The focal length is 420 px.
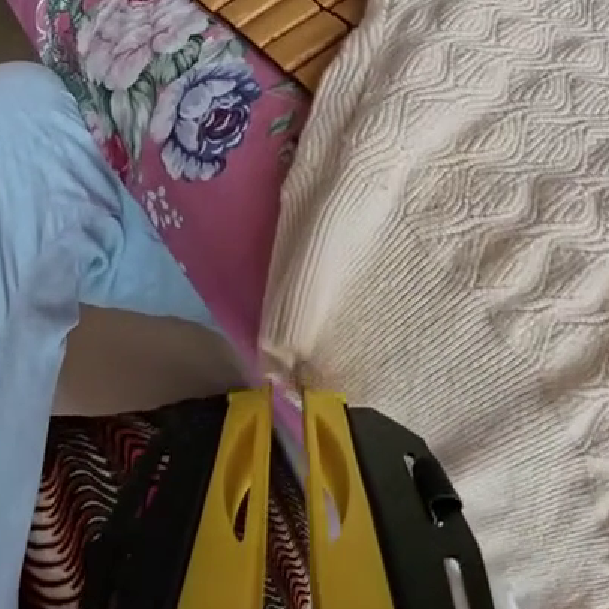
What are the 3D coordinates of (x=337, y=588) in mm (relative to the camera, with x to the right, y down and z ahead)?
(6, 46, 58)

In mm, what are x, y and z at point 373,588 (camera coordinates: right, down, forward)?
(12, 46, 58)

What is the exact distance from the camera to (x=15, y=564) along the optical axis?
174 millimetres

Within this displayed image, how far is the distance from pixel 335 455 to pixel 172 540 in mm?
42

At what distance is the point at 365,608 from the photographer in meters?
0.055

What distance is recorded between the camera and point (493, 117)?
144 mm

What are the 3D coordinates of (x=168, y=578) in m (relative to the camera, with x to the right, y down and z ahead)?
(-0.023, 0.045, 0.058)

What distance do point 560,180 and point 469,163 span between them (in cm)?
3.4

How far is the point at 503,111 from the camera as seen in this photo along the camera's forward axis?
0.474ft

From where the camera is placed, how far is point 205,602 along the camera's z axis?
55mm

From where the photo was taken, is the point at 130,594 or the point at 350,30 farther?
the point at 350,30

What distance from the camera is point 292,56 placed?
0.580ft

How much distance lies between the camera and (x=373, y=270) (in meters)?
0.148

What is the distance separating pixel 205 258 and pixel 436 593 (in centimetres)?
16.5

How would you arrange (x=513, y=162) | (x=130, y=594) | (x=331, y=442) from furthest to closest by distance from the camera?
(x=513, y=162), (x=331, y=442), (x=130, y=594)

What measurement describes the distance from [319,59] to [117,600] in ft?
0.657

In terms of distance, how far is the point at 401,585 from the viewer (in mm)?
58

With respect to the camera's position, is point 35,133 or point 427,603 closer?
point 427,603

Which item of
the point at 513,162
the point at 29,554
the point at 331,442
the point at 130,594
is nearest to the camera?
the point at 130,594

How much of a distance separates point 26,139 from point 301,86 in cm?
18.2

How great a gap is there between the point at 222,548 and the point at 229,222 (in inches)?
5.60

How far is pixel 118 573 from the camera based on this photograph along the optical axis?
58 millimetres

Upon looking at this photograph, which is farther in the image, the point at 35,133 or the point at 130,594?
the point at 35,133
